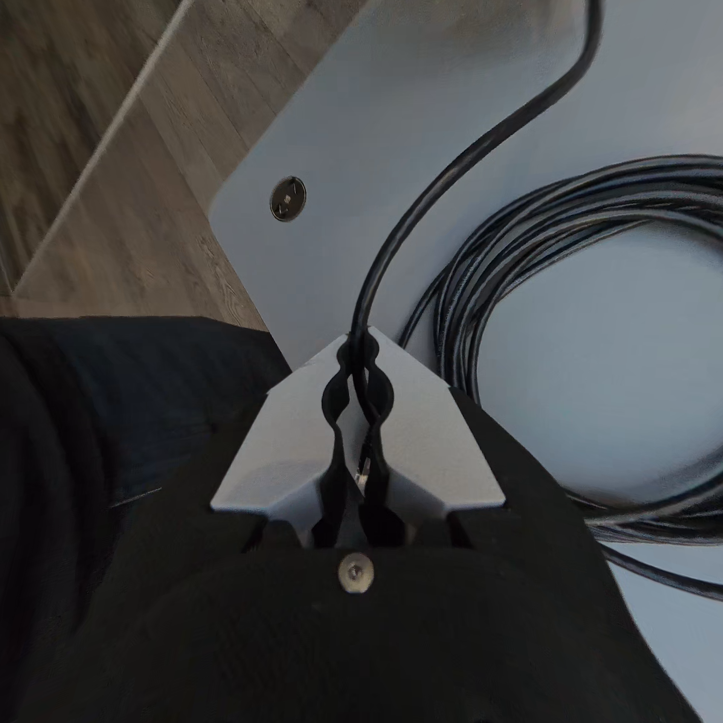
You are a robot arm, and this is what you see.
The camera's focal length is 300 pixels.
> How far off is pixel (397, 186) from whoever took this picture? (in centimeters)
Depth: 20.7 centimeters.
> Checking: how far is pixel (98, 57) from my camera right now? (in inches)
It's roughly 65.1 inches from the lens.
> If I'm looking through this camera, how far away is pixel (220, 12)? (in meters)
Approximately 1.276 meters.
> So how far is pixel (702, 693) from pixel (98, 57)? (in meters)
2.852 meters
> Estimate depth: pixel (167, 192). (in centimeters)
Estimated at 142.6 centimeters.
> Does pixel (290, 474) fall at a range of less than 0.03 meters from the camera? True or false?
false
